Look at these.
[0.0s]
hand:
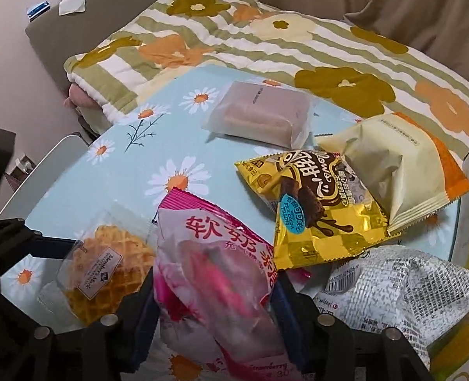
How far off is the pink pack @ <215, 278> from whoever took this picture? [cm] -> 8.7 cm
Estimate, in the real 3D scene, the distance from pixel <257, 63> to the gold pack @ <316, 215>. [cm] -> 66.4 cm
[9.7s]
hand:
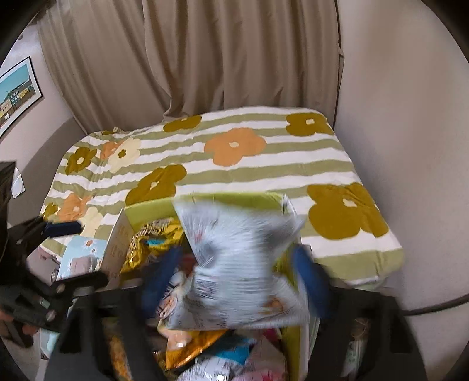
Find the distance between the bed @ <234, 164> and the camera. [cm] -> 73.6 cm
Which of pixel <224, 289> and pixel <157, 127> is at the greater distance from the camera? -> Pixel <157, 127>
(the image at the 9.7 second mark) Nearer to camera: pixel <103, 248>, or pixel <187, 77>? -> Pixel <103, 248>
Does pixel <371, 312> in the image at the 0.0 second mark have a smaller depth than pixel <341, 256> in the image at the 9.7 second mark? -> Yes
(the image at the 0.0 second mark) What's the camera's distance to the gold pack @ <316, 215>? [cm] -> 13.5 cm
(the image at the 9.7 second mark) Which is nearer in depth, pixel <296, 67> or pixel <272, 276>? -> Pixel <272, 276>
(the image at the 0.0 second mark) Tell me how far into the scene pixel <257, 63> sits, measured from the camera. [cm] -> 66.2 cm
